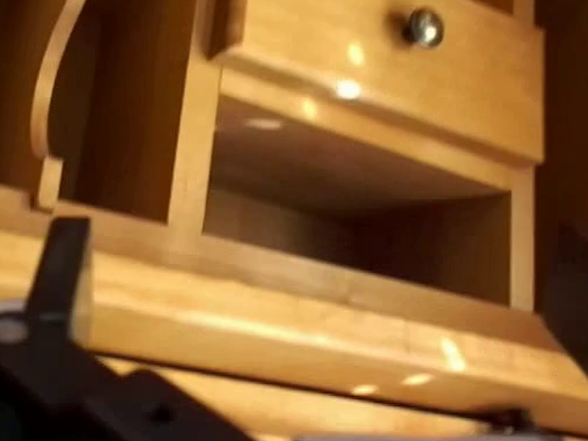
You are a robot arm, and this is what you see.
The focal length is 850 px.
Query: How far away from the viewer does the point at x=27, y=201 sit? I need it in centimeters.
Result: around 32.5 cm
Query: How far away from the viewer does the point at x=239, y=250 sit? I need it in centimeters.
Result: around 37.2 cm
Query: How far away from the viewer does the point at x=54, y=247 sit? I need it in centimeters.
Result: around 13.8 cm
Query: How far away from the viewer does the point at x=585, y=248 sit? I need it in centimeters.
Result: around 15.8 cm
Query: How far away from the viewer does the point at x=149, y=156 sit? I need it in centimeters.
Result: around 43.4 cm
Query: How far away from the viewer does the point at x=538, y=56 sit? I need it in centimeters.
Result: around 56.6 cm
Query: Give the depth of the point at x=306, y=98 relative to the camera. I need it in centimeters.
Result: around 46.4 cm
